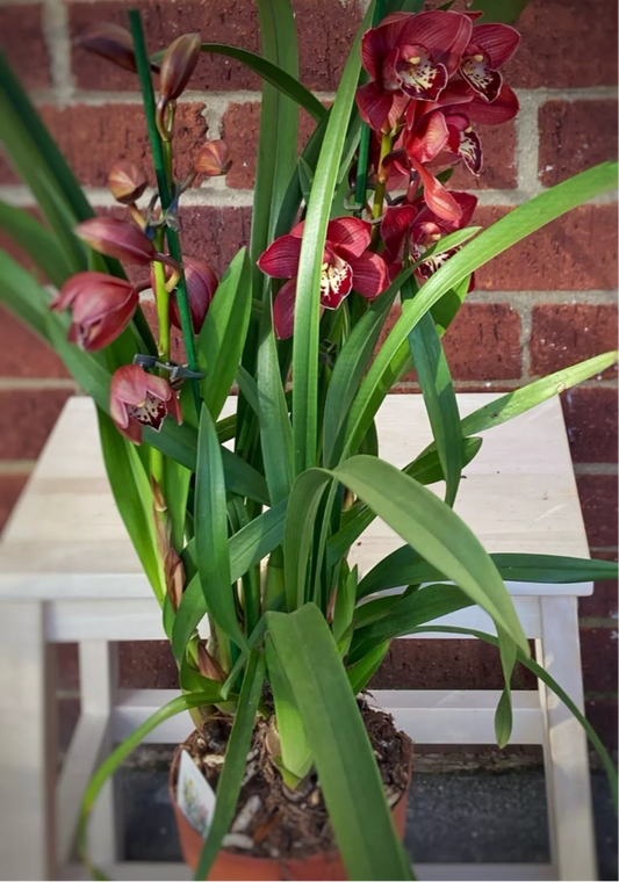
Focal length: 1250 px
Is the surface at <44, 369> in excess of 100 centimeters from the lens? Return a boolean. false
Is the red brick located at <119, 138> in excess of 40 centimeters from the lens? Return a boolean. true
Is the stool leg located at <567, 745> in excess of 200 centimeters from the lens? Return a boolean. false
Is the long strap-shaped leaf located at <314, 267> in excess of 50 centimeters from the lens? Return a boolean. true
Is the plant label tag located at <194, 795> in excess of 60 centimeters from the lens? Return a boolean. true
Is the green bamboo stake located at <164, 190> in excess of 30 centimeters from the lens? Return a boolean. true
